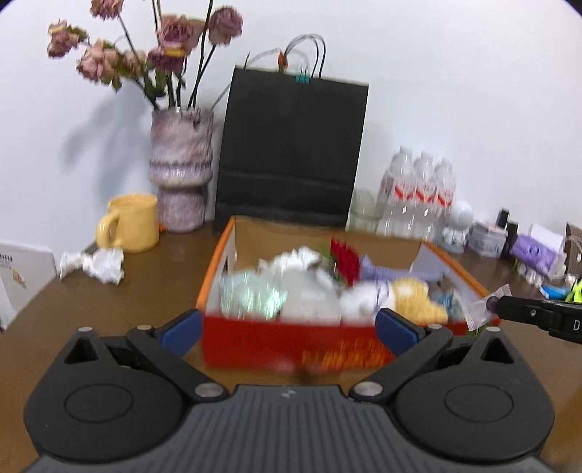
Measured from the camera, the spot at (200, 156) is 46.1 centimetres away.
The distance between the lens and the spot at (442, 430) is 3.9 centimetres.
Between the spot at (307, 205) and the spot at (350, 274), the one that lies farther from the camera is the spot at (307, 205).
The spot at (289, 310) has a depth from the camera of 27.1 centimetres.
